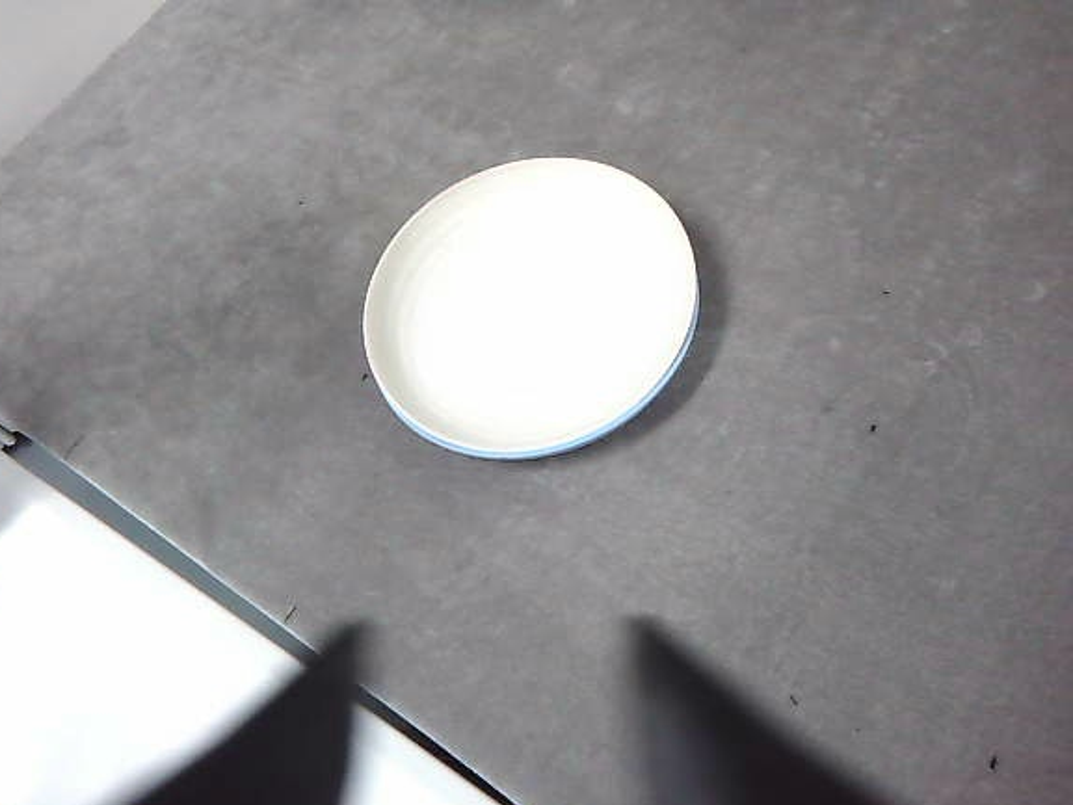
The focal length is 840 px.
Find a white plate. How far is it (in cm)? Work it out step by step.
Pixel: (530, 296)
Edges: (377, 386), (685, 232)
Apparent size = sqrt((685 - 377)**2 + (386 - 232)**2) = 344 px
Real size ~ 20.1 cm
Depth = focal length * real size / apparent size = 840 * 20.1 / 344 = 49.1 cm
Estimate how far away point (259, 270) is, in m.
0.610
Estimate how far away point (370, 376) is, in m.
0.540
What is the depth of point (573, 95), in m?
0.614
